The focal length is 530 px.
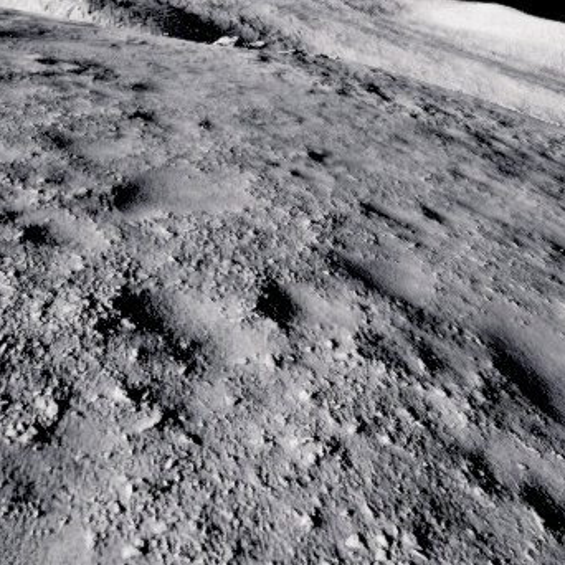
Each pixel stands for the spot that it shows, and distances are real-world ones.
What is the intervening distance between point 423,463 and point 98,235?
3234 mm

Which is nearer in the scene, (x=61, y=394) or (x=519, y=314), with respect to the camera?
(x=61, y=394)

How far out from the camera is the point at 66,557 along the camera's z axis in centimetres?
202

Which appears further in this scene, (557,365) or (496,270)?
(496,270)

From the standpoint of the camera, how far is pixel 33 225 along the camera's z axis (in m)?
4.52

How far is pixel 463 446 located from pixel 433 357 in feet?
3.07

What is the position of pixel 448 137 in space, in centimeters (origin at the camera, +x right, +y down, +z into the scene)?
(442, -381, 1394)

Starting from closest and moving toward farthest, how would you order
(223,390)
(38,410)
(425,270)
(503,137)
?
1. (38,410)
2. (223,390)
3. (425,270)
4. (503,137)

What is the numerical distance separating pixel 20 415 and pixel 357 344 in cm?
219

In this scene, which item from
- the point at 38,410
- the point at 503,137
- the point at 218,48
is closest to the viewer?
the point at 38,410

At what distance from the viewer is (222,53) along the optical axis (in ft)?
61.8

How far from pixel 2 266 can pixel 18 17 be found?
14537 millimetres

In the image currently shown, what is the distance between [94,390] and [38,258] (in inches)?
63.1

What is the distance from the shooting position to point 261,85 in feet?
47.5

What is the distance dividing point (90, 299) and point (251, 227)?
7.10 ft

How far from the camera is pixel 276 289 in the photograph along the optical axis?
434cm

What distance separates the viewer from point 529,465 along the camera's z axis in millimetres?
3003

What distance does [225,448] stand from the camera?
2.68 m

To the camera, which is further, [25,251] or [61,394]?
[25,251]

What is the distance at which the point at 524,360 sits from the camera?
415cm

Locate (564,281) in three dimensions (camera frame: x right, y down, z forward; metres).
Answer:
(3.38, -0.01, 6.18)

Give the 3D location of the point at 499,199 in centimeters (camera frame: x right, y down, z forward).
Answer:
(384, -146, 920)

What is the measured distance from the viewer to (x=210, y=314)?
12.5 ft
